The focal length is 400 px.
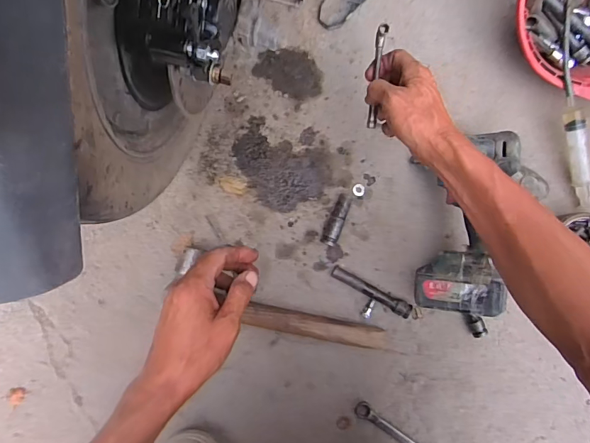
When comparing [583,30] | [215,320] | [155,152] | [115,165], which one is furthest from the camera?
[583,30]

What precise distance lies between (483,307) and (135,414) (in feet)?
1.29

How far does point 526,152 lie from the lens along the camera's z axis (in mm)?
620

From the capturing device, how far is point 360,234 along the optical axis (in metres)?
0.60

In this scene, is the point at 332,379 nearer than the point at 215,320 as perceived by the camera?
No

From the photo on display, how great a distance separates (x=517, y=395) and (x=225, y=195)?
0.53 metres

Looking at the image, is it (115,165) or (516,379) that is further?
(516,379)

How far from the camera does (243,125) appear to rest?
0.61 m

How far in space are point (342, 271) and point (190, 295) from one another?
270 mm

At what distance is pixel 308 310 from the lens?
0.59m

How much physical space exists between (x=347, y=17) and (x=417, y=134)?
0.31 m

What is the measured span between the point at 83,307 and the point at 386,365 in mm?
438

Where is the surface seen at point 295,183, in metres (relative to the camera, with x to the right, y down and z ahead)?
(0.003, -0.056, 0.599)

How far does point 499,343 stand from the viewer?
23.16 inches

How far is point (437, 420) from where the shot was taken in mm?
584

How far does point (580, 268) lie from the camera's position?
0.32 metres

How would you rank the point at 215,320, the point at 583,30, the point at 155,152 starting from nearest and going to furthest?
the point at 215,320 < the point at 155,152 < the point at 583,30

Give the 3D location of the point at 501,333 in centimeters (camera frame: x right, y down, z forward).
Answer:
(31.8, 17.2, 59.1)

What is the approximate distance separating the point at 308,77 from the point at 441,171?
301 millimetres

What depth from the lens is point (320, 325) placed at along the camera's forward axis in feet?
1.84

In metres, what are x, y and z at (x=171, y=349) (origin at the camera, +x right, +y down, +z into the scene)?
(-0.106, 0.112, 0.365)

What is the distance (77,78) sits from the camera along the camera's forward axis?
0.26 m

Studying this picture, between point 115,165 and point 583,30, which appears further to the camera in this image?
point 583,30
